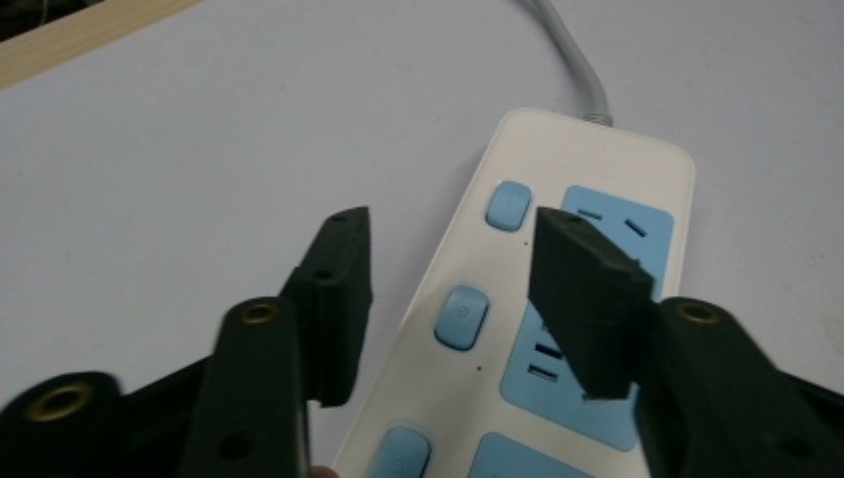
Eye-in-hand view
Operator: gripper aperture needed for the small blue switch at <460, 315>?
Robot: 12 mm
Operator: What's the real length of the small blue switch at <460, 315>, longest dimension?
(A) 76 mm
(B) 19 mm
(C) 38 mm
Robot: (B) 19 mm
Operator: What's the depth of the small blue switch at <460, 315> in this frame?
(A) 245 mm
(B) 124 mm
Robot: (B) 124 mm
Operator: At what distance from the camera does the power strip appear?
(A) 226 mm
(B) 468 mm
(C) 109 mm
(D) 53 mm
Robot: (C) 109 mm
